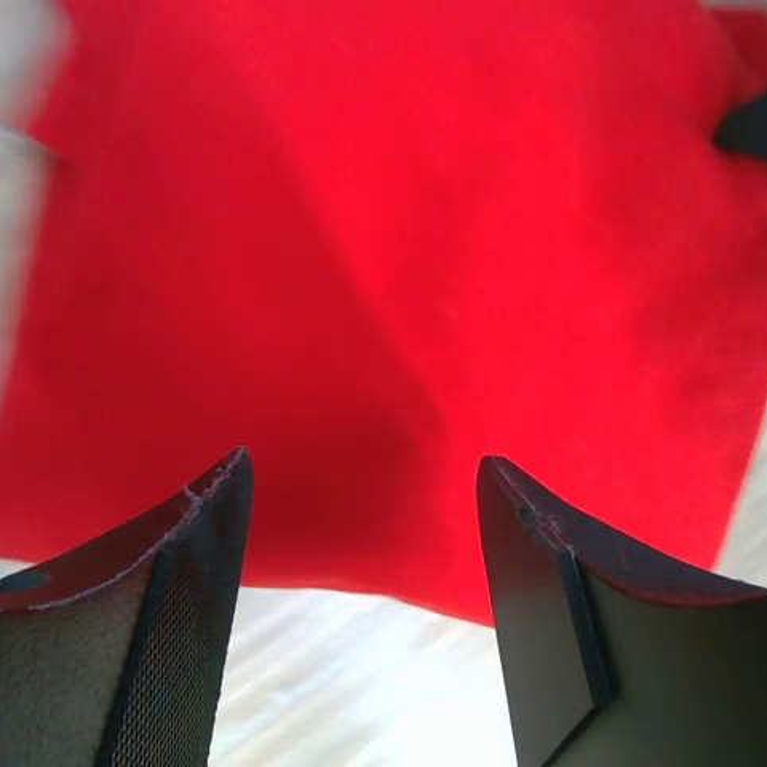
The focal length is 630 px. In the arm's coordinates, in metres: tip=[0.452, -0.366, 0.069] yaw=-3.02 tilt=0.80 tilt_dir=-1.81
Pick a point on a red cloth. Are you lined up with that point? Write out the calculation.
Red cloth: pixel (379, 246)
Going straight down, the gripper lands at: (320, 428)
Gap right in the picture: about 0.019 m
Gap up in the picture: about 0.053 m
Picture right, in the arm's axes = (cos(yaw), sin(yaw)) = (cos(-3.02), sin(-3.02)) = (-0.993, -0.121)
Picture up, in the arm's axes = (-sin(yaw), cos(yaw)) = (0.121, -0.993)
Move = gap right * picture right + gap up * picture up = 0.019 * (-0.993, -0.121) + 0.053 * (0.121, -0.993) = (-0.012, -0.055) m
Goal = tip + move = (0.452, -0.366) + (-0.012, -0.055) = (0.440, -0.421) m
Distance to move = sqrt((-0.012)^2 + (-0.055)^2) = 0.056 m
Lined up (within 0.02 m)? 0.056 >= 0.02, so no
